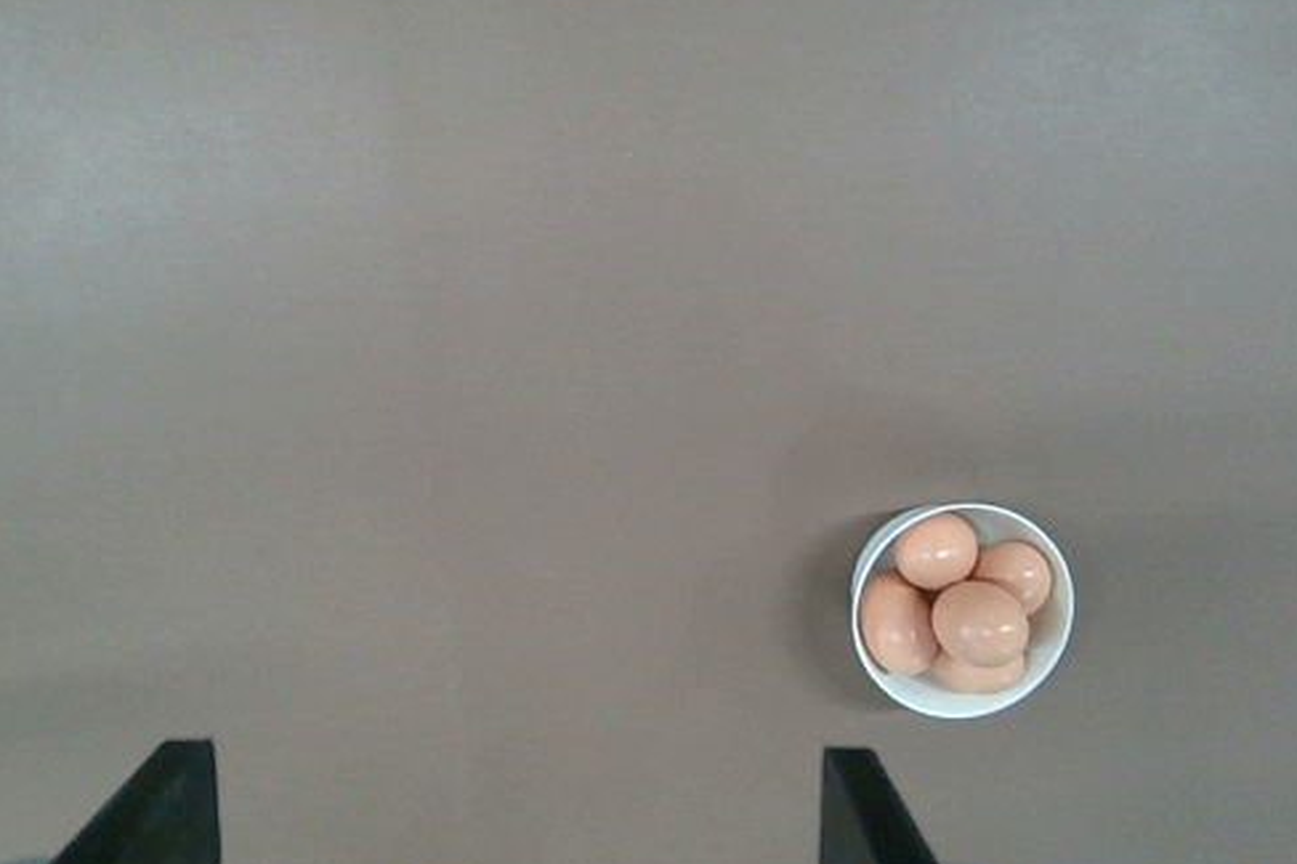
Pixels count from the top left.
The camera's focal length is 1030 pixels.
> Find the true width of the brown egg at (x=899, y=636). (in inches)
Approximately 1.3 in.
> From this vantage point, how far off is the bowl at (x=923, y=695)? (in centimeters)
The camera is 54.9 cm from the bowl at (x=923, y=695).
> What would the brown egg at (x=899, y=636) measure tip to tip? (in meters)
Estimated 0.051 m.
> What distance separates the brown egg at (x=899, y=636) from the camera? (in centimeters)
About 53.6 cm from the camera.
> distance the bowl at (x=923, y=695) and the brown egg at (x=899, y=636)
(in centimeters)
They're about 4.1 cm apart.
